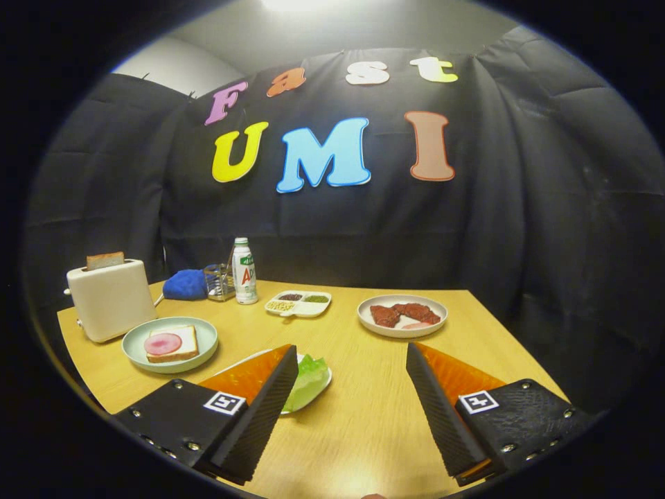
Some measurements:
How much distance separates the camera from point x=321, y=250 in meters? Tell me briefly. The estimated depth of point x=321, y=250 from the camera is 0.799 m.
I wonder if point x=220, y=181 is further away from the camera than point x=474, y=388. yes
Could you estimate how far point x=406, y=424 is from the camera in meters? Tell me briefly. Seen from the camera, point x=406, y=424 lies at a depth of 0.161 m.
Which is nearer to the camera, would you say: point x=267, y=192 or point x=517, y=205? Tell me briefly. Measured from the camera, the closer of point x=267, y=192 and point x=517, y=205 is point x=517, y=205.
